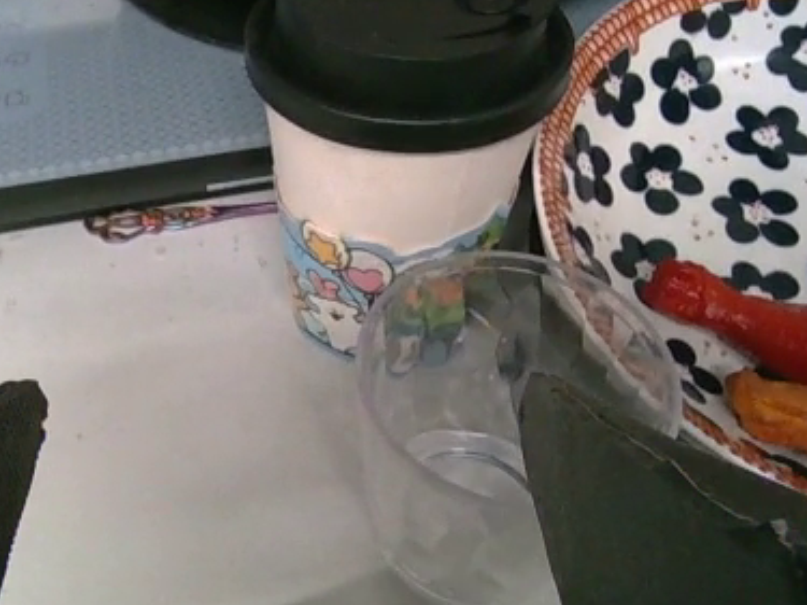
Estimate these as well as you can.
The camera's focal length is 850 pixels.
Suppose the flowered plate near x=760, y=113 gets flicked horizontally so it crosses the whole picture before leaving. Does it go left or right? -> Left.
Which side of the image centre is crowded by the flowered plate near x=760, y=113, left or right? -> Right.
